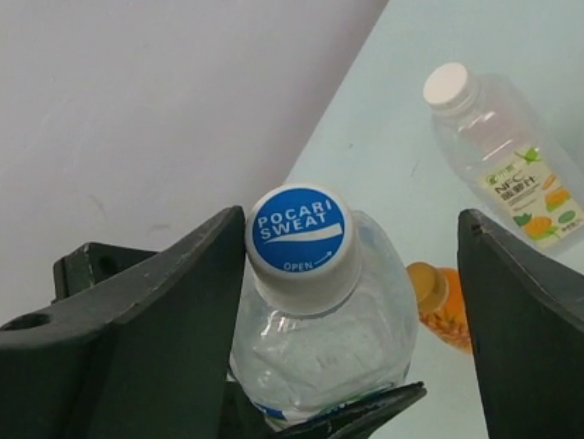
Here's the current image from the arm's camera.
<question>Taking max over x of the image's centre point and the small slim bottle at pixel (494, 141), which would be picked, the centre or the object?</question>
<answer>The object</answer>
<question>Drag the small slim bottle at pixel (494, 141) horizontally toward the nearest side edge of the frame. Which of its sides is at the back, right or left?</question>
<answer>Left</answer>
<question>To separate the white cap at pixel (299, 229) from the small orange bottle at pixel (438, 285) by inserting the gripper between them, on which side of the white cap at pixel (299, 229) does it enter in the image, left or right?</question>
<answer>Right</answer>
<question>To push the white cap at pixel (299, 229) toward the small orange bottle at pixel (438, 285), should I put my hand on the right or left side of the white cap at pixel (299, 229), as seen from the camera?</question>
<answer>Left</answer>
